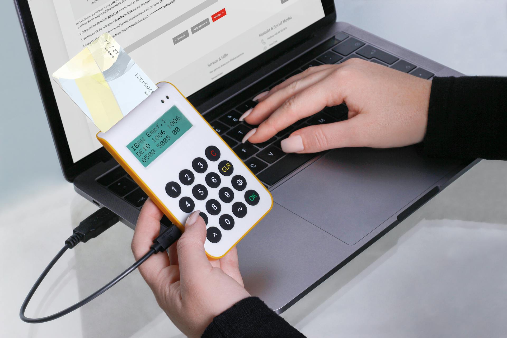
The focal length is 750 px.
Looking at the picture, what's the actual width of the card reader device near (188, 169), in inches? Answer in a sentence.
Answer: For the card reader device near (188, 169), the width is 2.6 in.
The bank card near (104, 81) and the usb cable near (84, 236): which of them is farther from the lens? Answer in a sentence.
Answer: For the bank card near (104, 81) versus the usb cable near (84, 236), the deeper object is the usb cable.
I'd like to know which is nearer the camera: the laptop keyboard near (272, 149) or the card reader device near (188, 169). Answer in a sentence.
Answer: Of the laptop keyboard near (272, 149) and the card reader device near (188, 169), nearest the camera position is the card reader device.
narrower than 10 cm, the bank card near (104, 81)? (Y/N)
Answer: Y
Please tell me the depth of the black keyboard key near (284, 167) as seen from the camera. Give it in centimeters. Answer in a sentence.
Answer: The camera sees the black keyboard key near (284, 167) at a depth of 63.5 cm.
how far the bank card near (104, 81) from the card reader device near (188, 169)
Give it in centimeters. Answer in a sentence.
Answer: Measured in 3D, the distance from the bank card near (104, 81) to the card reader device near (188, 169) is 8.7 cm.
